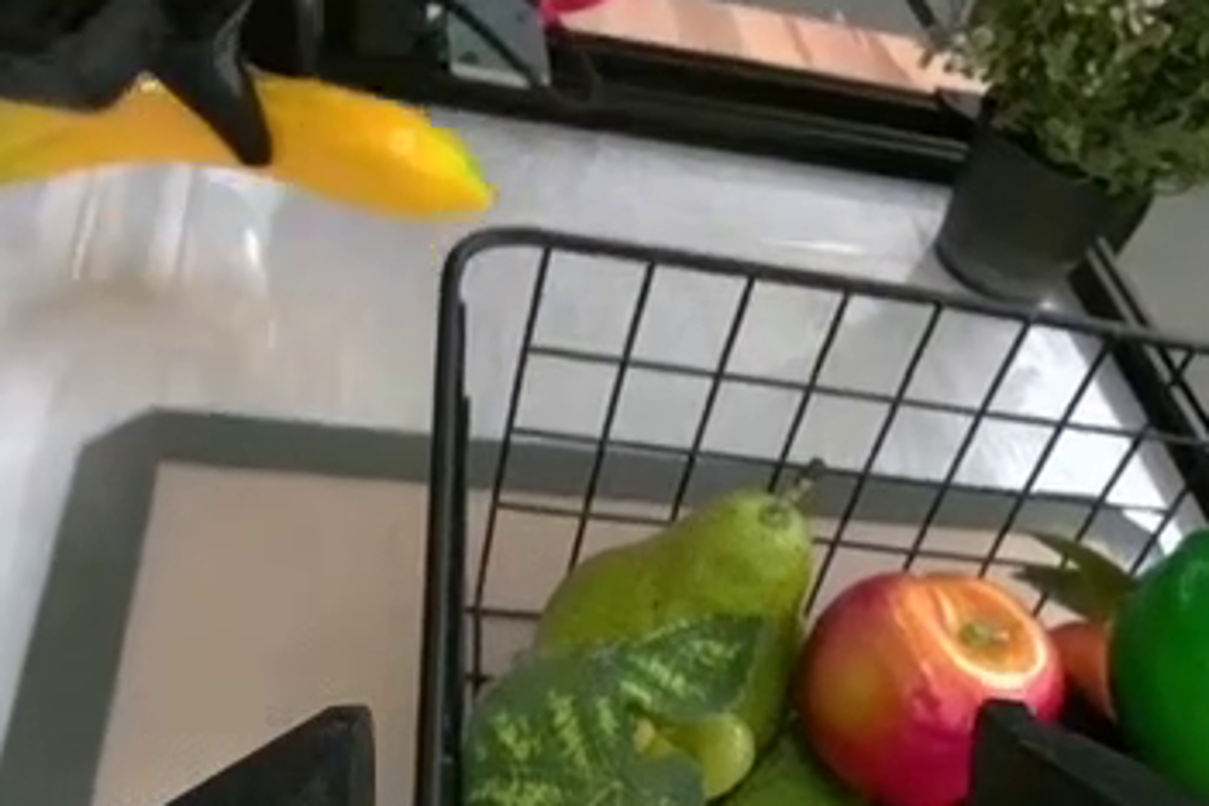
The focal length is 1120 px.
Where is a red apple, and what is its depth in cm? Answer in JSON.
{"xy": [928, 649], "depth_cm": 27.6}
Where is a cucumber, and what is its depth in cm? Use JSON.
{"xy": [790, 804], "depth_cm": 29.9}
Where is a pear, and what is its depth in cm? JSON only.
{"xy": [721, 566], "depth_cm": 28.6}
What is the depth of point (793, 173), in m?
0.59
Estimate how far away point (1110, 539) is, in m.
0.47
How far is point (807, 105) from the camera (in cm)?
61.8
